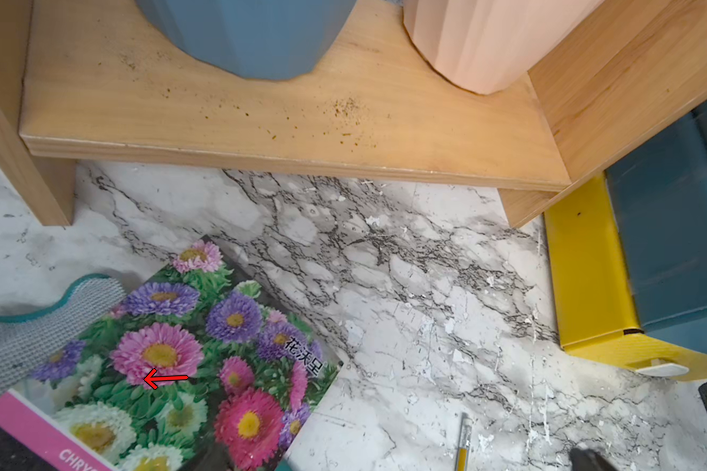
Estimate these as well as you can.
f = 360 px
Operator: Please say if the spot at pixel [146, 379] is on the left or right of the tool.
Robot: Going by the photo, left.
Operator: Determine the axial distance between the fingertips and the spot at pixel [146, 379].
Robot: Approx. 68 mm.
